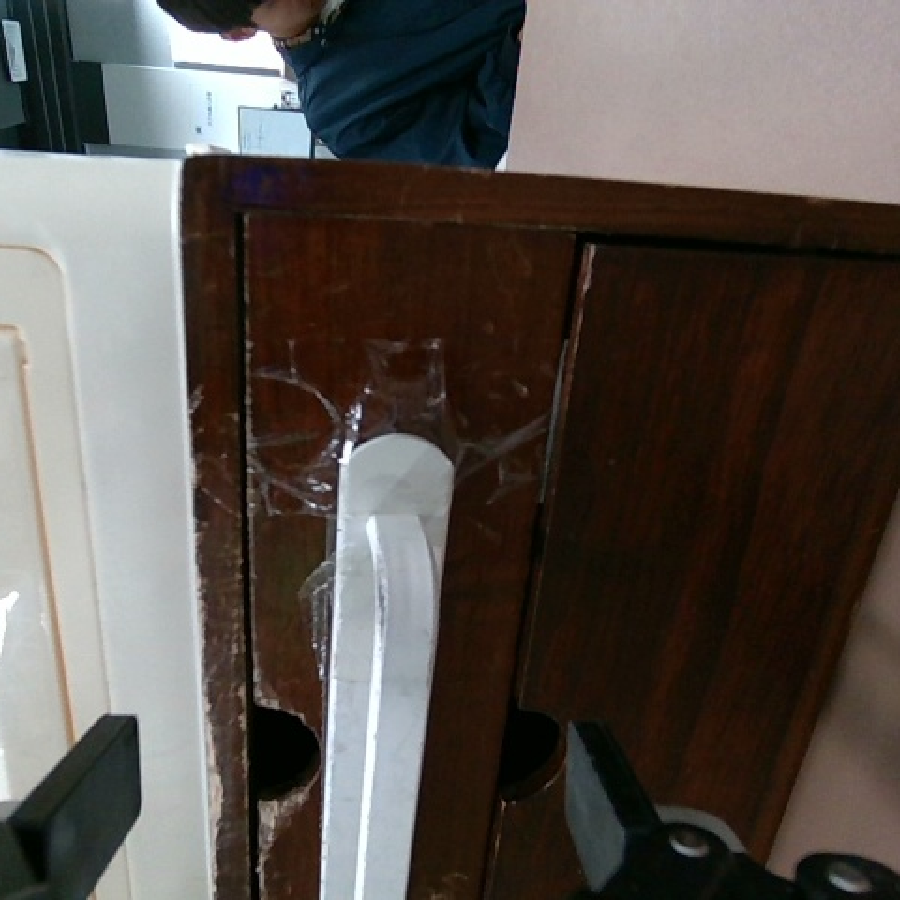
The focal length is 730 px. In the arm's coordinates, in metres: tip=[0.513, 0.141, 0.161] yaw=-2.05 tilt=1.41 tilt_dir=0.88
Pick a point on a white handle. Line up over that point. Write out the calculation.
White handle: at (387, 617)
Going straight down, the gripper lands: right of the image
Offset right in the image: about -0.005 m
Offset up in the image: about 0.016 m
Image right, in the arm's axes = (cos(yaw), sin(yaw)) = (cos(-2.05), sin(-2.05)) = (-0.461, -0.887)
Image up, in the arm's axes = (-sin(yaw), cos(yaw)) = (0.887, -0.461)
Move = offset right * image right + offset up * image up = -0.005 * (-0.461, -0.887) + 0.016 * (0.887, -0.461) = (0.016, -0.003) m
Target = tip + move = (0.513, 0.141) + (0.016, -0.003) = (0.529, 0.138) m
Length of the move = sqrt(0.016^2 + (-0.003)^2) = 0.016 m
Lined up already (within 0.02 m)? 0.016 < 0.02, so yes
